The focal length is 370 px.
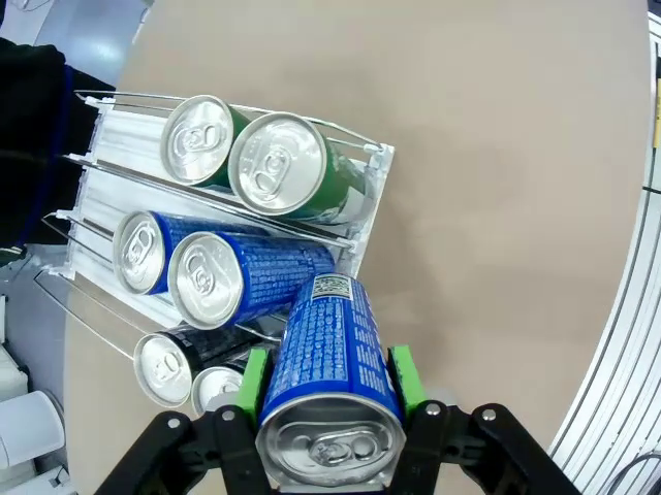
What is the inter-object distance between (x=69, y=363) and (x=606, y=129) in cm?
70.9

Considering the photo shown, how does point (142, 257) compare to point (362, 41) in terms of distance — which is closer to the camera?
point (142, 257)

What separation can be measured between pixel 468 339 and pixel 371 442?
21.5 centimetres

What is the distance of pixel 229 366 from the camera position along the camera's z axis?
0.694 feet

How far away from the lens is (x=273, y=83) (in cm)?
33.3

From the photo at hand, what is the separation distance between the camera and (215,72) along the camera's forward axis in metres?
0.351

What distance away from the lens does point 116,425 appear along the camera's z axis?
1.338 feet

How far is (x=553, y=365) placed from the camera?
0.887 ft

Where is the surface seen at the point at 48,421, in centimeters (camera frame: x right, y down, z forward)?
(-166.5, 100.8, 154.8)

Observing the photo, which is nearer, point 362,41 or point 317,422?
point 317,422

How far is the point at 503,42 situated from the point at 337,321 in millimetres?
294

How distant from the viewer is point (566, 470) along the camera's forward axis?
37.2 cm

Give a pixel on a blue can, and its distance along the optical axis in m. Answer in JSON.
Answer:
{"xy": [329, 347], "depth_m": 0.126}

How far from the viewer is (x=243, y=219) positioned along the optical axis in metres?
0.339

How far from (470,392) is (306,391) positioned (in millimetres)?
241

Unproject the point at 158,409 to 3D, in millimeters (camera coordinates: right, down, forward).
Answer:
(-208, 192, 383)

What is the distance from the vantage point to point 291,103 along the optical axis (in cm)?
32.8

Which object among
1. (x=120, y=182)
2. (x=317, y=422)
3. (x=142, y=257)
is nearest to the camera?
(x=317, y=422)
